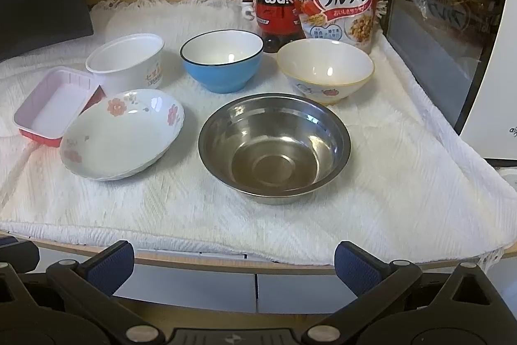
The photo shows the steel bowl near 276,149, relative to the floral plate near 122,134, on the right.
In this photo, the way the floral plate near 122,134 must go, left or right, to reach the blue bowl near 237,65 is right.
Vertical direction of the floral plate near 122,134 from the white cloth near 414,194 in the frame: up
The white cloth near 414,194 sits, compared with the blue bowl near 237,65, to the right in the photo.
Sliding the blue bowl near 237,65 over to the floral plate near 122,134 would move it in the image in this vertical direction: down.
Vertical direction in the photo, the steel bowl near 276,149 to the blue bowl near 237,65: up.
